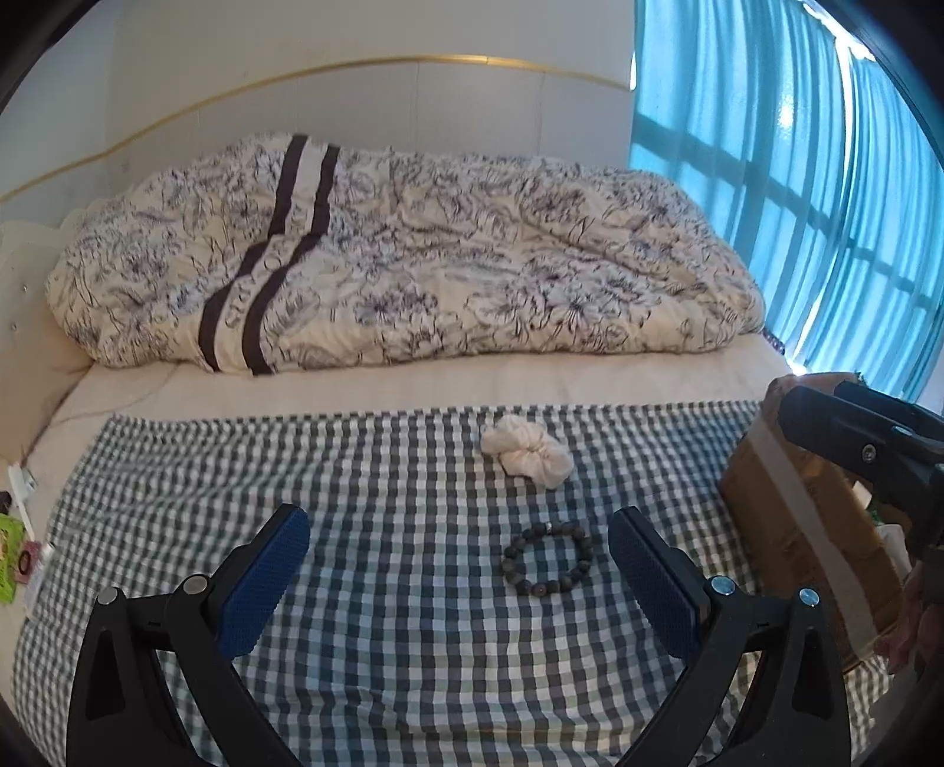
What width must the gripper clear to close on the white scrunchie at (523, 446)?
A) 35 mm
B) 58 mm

B

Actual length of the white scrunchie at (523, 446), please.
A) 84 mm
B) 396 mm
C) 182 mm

A

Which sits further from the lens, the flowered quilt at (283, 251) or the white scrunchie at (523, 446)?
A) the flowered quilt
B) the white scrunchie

A

